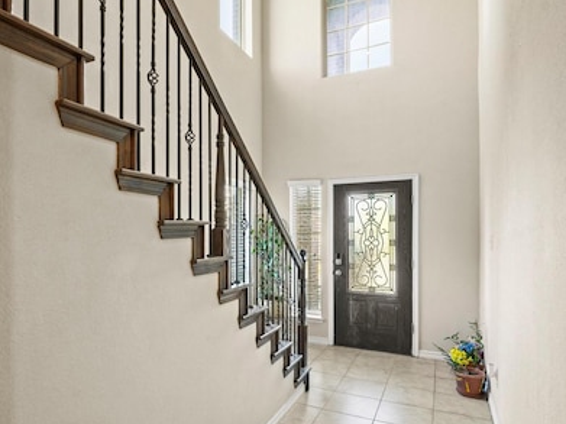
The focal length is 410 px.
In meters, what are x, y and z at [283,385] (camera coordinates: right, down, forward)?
(-0.02, 1.30, 3.06)

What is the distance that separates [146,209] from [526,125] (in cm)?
170

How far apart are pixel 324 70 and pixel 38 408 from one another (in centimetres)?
494

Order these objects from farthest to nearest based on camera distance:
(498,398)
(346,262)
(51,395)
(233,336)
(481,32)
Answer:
(346,262) > (481,32) > (498,398) > (233,336) > (51,395)

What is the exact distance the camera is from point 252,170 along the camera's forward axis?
8.36 feet

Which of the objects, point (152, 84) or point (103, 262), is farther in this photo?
point (152, 84)

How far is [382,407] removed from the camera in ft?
10.9

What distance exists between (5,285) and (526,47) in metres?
2.26

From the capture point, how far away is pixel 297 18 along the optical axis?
17.5 feet

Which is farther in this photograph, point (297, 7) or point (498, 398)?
point (297, 7)

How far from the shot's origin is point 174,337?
1.77m

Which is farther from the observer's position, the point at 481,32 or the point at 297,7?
the point at 297,7

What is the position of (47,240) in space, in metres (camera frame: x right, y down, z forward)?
(-0.74, 0.09, 1.18)

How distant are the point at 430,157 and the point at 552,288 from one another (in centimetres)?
337

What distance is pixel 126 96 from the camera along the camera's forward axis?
2985mm

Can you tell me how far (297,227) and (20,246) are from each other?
13.7 feet

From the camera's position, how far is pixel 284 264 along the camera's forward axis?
3.33 metres

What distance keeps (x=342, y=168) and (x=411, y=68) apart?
4.35ft

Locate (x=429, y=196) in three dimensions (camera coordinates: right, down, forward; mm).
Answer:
(1553, -173, 4694)

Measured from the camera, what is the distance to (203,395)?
78.8 inches

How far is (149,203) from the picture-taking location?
1.63 meters

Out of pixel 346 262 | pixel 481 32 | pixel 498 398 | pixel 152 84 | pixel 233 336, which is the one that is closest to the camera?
pixel 152 84

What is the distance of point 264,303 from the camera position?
11.6ft
